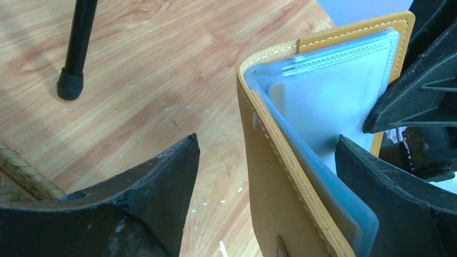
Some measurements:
For the woven tray at column 15, row 185, what's the left/right correction for the gripper? In centimeters, please. Digits only. Positive means right.
=> -17.7
